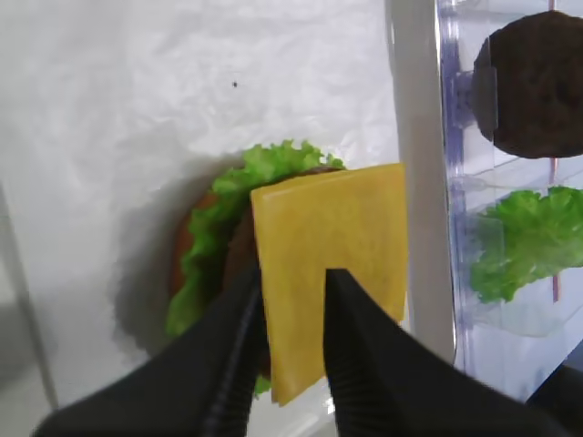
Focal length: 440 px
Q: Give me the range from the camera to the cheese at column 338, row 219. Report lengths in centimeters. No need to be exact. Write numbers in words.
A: eighteen centimetres
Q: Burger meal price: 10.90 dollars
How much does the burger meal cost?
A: The burger meal costs 10.90 dollars.
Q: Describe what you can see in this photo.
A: A partly built burger sits on a pale surface, with a yellow slice, green lettuce and brown pieces stacked together. To the right, clear plastic holds a dark brown round piece and some more lettuce. Dark, blurry gripper fingers show at the bottom edge.
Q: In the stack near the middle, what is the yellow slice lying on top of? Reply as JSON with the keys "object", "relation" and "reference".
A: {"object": "yellow slice", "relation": "on", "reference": "brown patty and green lettuce"}
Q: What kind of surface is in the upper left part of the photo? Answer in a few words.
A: A plain, whitish surface
